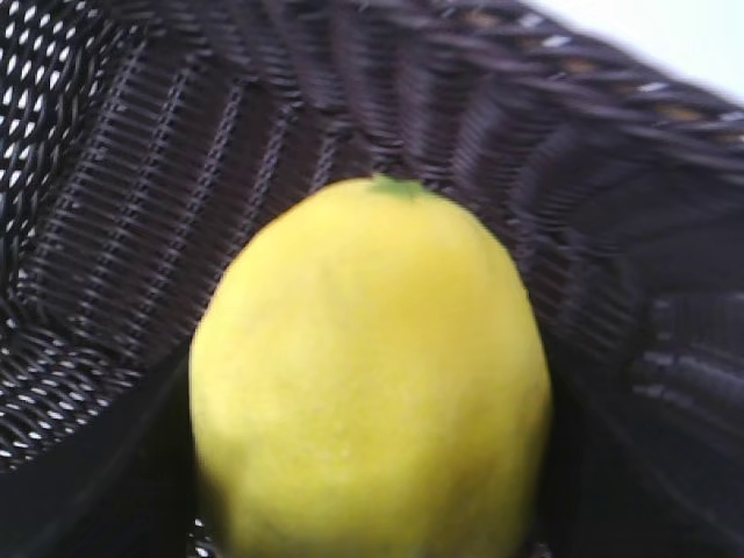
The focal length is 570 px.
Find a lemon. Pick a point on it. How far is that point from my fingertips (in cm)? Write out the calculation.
Where the fingertips would meet: at (369, 377), depth ≈ 12.1 cm
Lemon: at (370, 383), depth ≈ 7.8 cm
Ahead = object depth - fingertip depth = 7.8 - 12.1 = -4.3 cm
Right of the fingertips ≈ 0.1 cm
Down from the fingertips ≈ -0.8 cm
Total distance = √(ahead² + right² + down²) = √((-4.3)² + 0.1² + (-0.8)²) = 4.4 cm
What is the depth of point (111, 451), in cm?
7.8
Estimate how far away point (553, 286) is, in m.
0.21
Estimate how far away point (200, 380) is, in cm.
8.8
